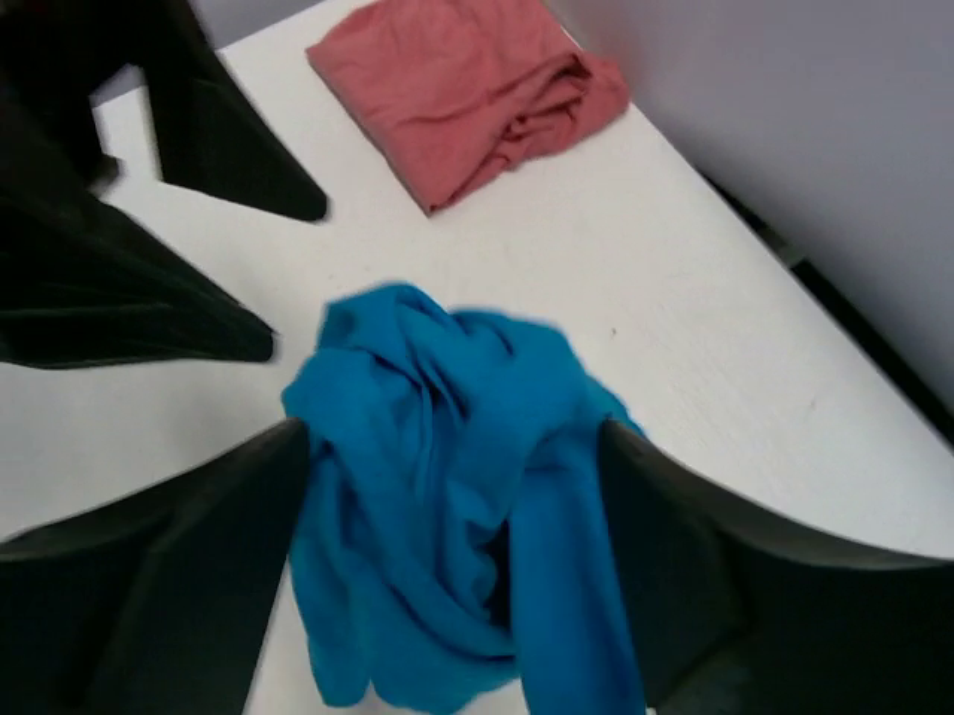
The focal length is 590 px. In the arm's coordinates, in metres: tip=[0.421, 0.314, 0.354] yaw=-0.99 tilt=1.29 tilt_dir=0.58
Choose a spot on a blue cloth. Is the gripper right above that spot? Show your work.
Blue cloth: pixel (392, 529)
Where the gripper would land: (468, 552)
Offset right in the picture: about -0.018 m
Offset up in the picture: about -0.020 m (measured parallel to the ground, though from here the point appears above the landing spot)
Picture right, in the arm's axes = (cos(yaw), sin(yaw)) = (cos(-0.99), sin(-0.99)) = (0.549, -0.836)
Picture up, in the arm's axes = (-sin(yaw), cos(yaw)) = (0.836, 0.549)
Move = offset right * picture right + offset up * picture up = -0.018 * (0.549, -0.836) + (-0.020) * (0.836, 0.549) = (-0.027, 0.004) m
Target = tip + move = (0.421, 0.314) + (-0.027, 0.004) = (0.394, 0.318) m
Distance to move = sqrt((-0.027)^2 + 0.004^2) = 0.027 m
Lined up (within 0.02 m)? 0.027 >= 0.02, so no
